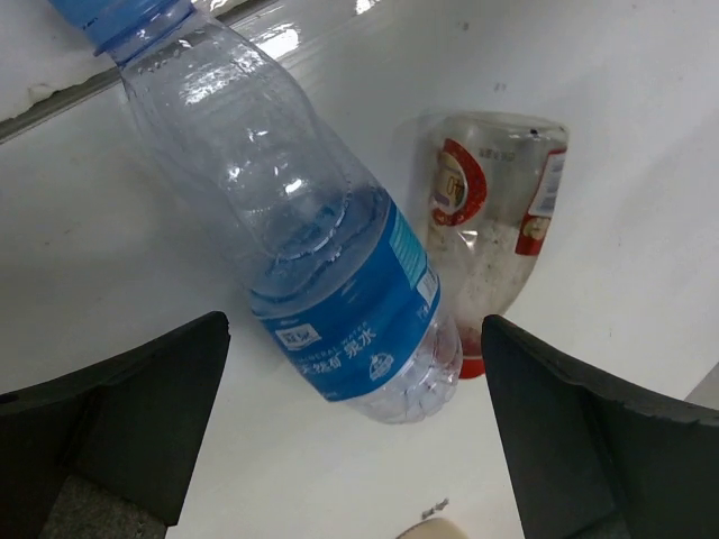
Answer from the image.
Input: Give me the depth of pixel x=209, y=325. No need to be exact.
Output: Depth: 13 cm.
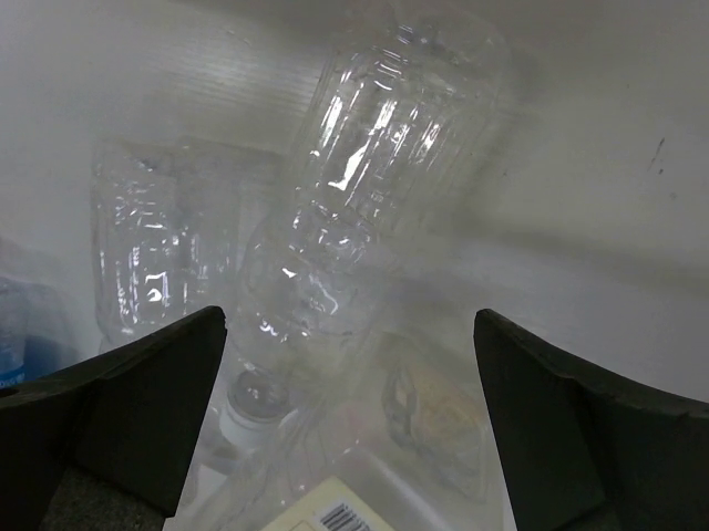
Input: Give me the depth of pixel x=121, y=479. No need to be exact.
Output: Depth: 9 cm.
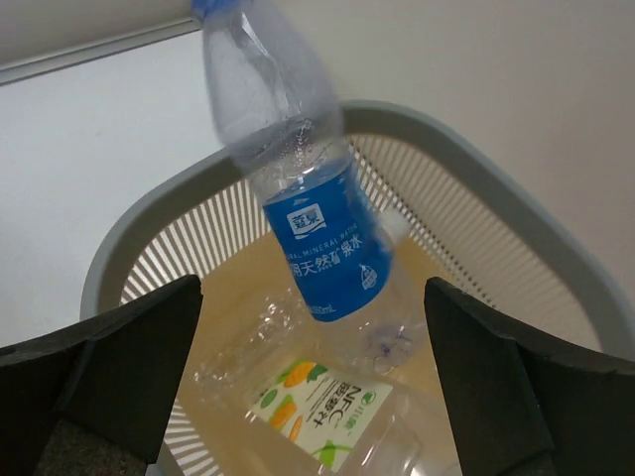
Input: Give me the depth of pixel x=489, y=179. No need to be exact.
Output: Depth: 24 cm.
